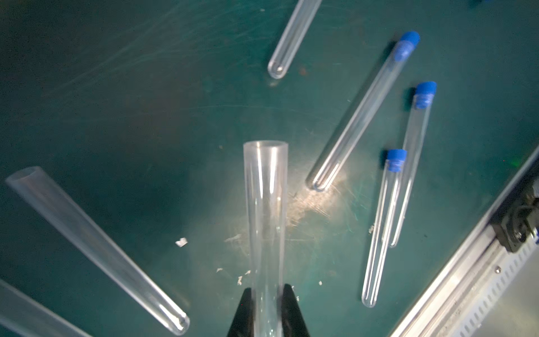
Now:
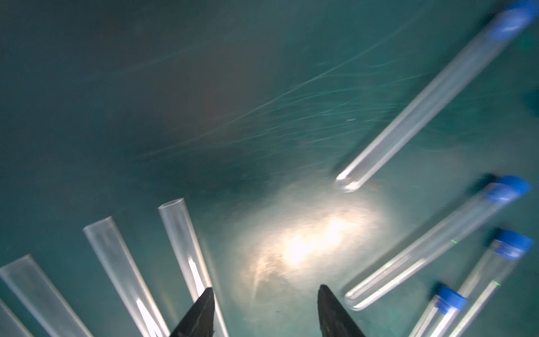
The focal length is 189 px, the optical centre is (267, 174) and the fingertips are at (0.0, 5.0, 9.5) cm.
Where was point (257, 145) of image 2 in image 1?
[182, 51]
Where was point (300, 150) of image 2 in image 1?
[225, 49]
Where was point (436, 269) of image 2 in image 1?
[379, 138]
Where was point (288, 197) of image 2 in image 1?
[230, 99]
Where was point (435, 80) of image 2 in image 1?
out of view
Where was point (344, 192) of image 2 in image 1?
[275, 79]
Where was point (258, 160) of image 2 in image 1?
[188, 67]
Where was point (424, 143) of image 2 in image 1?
[331, 22]
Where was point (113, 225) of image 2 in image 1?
[43, 174]
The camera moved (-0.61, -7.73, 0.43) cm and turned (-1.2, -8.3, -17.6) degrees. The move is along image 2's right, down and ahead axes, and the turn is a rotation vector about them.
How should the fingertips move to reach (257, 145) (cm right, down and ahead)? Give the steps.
In image 1: (182, 51)
Lens distortion: small
With the camera's turn undone = (182, 51) rotated by (1.2, 8.3, 17.6) degrees = (252, 35)
Parallax in y = 35 - 145 = -110 px
Pixels from centre = 35 - 174 = -139 px
Depth = (focal length · move down - pixels from centre · move ahead) / parallax = (189 · (-7.73) - (-139) · 0.43) / (-110) = (-1460.97 - (-59.77)) / (-110) = -1401.2 / (-110) = 12.7 cm
Right of the camera = (x - centre x) · depth / focal length = (257 - 267) · 12.7 / 189 = -0.7 cm
Down from the camera = (y - centre y) · depth / focal length = (145 - 174) · 12.7 / 189 = -1.9 cm
From the fingertips = (right, down, depth) - fingertips = (-0.7, -1.9, 12.7) - (0.0, 5.0, 9.5) = (-0.7, -6.9, 3.2) cm
Between the fingers? no
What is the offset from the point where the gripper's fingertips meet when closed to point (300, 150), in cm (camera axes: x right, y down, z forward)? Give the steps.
In image 1: (225, 49)
Lens distortion: small
With the camera's turn undone = (225, 49) rotated by (1.2, 8.3, 17.6) degrees = (293, 41)
Parallax in y = 41 - 150 = -109 px
Pixels from centre = 41 - 174 = -133 px
Depth = (focal length · move down - pixels from centre · move ahead) / parallax = (189 · (-7.73) - (-133) · 0.43) / (-109) = (-1460.97 - (-57.19)) / (-109) = -1403.78 / (-109) = 12.9 cm
Right of the camera = (x - centre x) · depth / focal length = (300 - 267) · 12.9 / 189 = 2.3 cm
Down from the camera = (y - centre y) · depth / focal length = (150 - 174) · 12.9 / 189 = -1.6 cm
From the fingertips = (right, down, depth) - fingertips = (2.3, -1.6, 12.9) - (0.0, 5.0, 9.5) = (2.3, -6.6, 3.4) cm
Between the fingers? no
